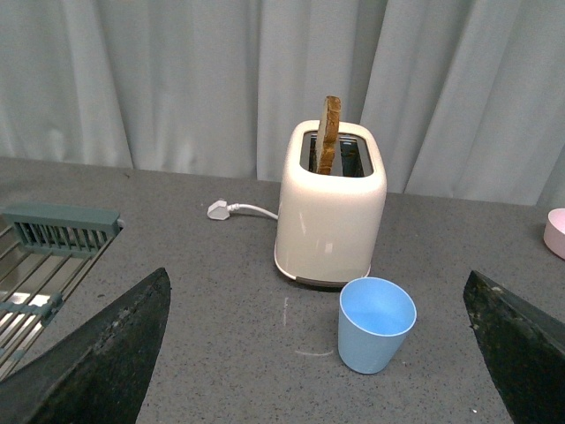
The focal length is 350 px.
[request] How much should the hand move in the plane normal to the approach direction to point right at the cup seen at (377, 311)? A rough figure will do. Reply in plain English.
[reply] Just 4in to the right and 9in down.
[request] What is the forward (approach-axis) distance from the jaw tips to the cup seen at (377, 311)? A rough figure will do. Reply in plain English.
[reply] Looks like 9in.
